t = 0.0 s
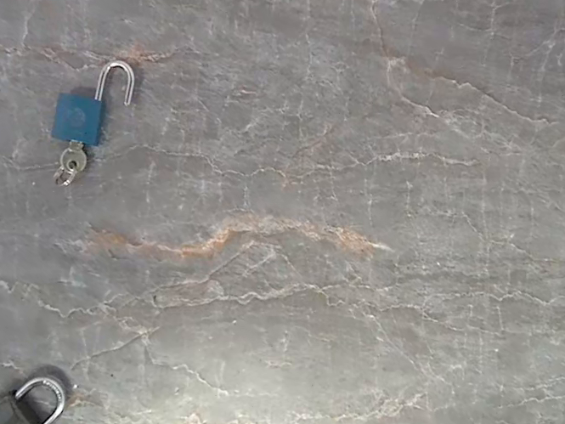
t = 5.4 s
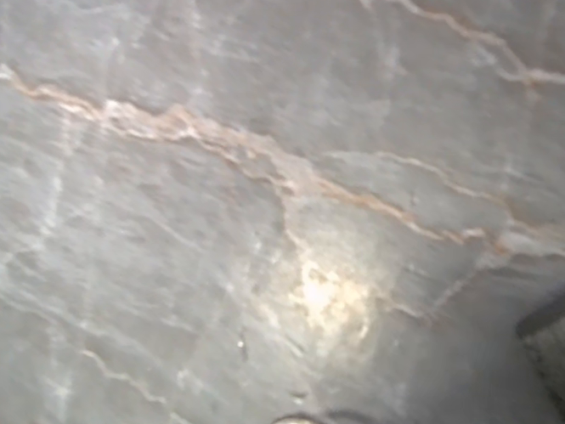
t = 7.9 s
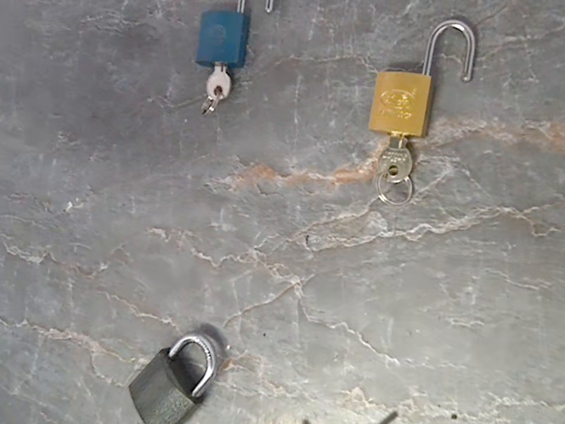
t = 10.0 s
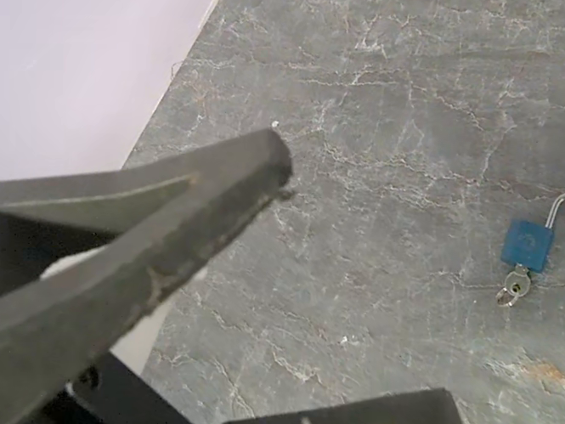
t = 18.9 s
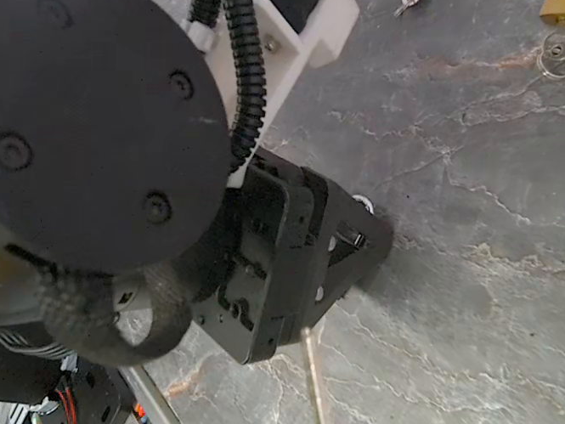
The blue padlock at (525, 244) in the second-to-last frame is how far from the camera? Approx. 12.6 inches
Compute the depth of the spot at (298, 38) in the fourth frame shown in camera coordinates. Approx. 20.1 inches
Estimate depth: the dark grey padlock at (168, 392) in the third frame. Approx. 11.2 inches
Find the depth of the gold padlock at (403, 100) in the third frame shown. Approx. 9.3 inches
